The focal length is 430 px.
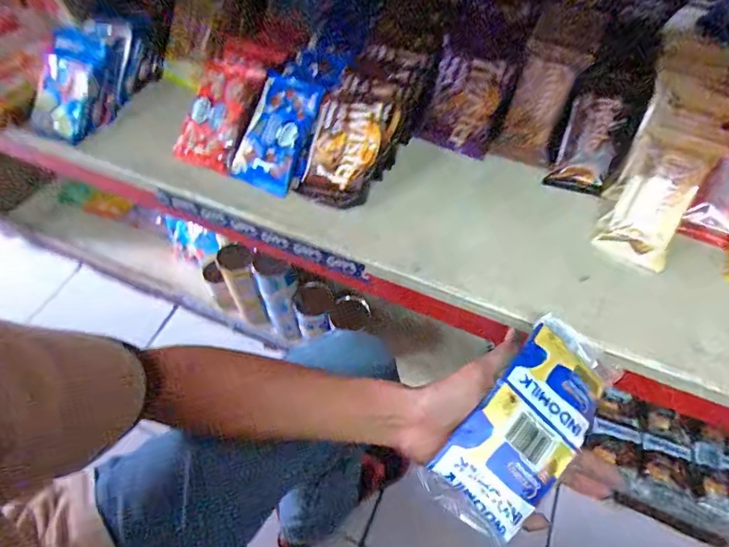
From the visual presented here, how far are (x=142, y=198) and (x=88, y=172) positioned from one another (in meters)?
0.097

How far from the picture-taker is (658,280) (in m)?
0.535

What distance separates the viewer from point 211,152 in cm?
58.8

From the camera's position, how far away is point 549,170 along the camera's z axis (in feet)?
1.853

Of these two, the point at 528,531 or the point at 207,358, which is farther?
the point at 528,531

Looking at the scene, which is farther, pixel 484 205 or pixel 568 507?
pixel 568 507

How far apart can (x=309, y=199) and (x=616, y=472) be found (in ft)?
2.109

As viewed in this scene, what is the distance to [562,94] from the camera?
1.753 feet

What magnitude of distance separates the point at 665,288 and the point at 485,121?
306mm

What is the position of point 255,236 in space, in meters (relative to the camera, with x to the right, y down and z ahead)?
(-0.145, -0.049, 0.572)

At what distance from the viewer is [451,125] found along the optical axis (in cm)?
57.4

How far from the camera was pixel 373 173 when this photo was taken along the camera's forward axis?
0.526m

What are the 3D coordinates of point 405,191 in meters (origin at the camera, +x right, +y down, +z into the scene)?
(0.053, -0.105, 0.552)

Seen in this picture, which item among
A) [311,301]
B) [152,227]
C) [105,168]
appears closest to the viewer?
[105,168]

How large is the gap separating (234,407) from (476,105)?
1.501ft

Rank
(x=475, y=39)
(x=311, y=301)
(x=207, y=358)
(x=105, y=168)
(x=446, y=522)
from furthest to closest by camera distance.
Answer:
(x=446, y=522)
(x=311, y=301)
(x=105, y=168)
(x=475, y=39)
(x=207, y=358)

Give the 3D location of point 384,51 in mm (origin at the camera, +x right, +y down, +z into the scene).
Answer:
(27, -305, 593)

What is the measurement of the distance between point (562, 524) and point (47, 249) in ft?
4.390

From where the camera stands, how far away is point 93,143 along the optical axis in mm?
595

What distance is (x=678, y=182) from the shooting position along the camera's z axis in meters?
0.465

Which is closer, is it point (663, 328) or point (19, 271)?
point (663, 328)

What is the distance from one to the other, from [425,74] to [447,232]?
0.208 metres

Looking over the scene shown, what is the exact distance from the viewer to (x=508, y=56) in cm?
53.7
